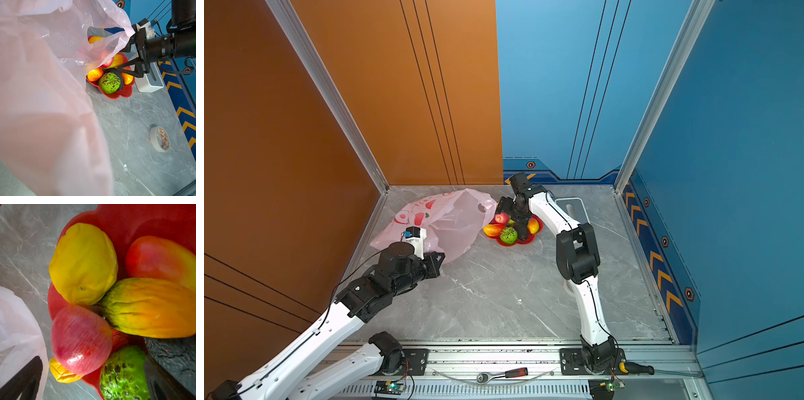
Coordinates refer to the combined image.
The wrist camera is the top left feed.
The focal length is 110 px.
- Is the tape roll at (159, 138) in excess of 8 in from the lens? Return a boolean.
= True
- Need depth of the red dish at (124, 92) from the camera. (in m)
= 0.427
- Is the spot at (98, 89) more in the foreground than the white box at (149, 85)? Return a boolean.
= True
